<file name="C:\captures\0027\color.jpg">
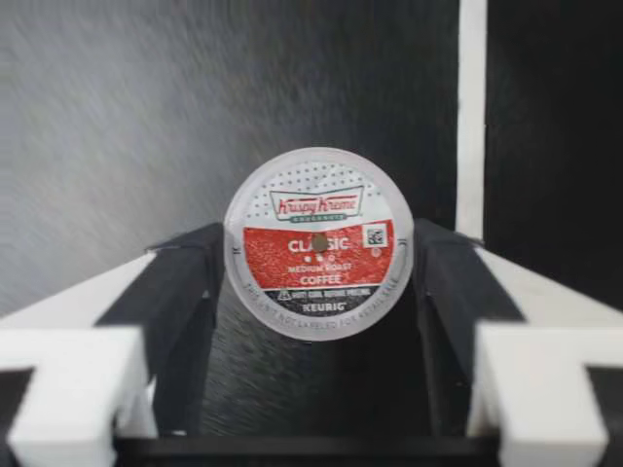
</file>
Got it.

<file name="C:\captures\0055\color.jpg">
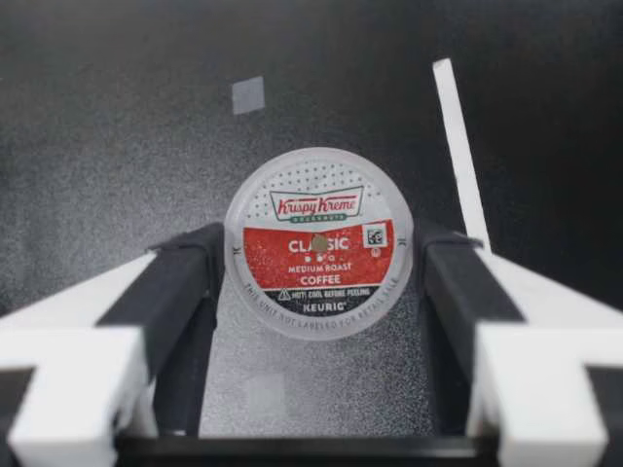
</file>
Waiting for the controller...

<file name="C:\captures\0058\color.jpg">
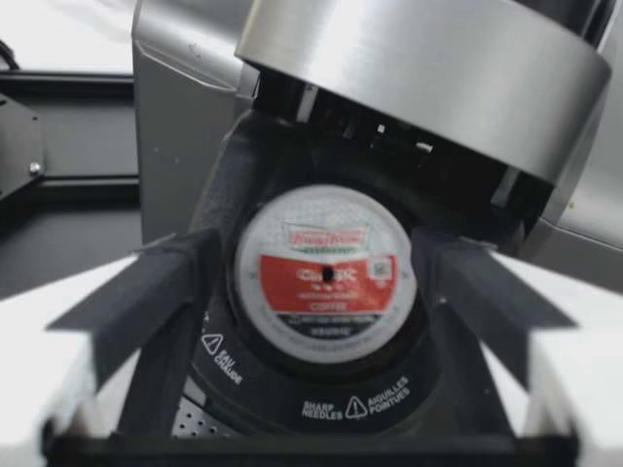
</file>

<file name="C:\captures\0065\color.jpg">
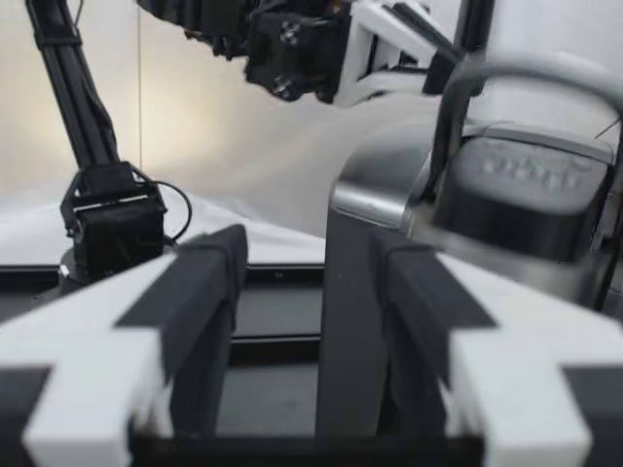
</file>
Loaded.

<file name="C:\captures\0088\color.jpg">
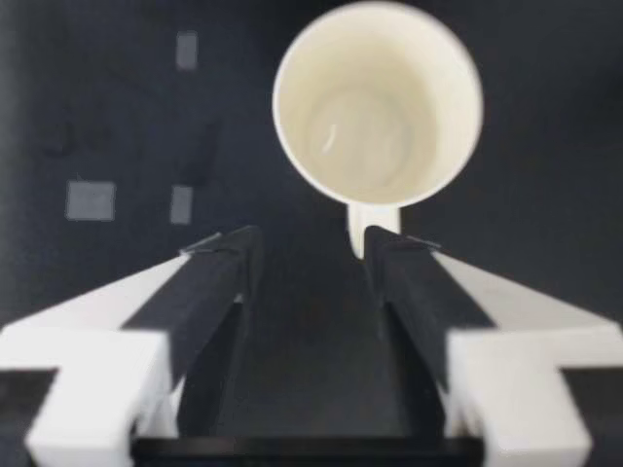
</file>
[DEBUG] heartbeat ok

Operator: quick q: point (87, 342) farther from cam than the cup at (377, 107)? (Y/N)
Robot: N
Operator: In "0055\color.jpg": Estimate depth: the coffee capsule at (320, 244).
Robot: about 0.13 m
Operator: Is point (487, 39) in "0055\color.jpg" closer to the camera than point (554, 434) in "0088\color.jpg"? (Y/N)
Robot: N
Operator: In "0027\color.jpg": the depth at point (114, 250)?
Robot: about 0.22 m
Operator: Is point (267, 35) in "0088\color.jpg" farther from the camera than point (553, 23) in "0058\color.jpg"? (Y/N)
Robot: Y
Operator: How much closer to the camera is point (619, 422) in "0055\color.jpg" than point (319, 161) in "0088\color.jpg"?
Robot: 0.27 m
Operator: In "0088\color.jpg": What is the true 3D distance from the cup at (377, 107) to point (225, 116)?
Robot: about 0.08 m
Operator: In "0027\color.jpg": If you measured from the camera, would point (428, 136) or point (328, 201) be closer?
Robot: point (328, 201)
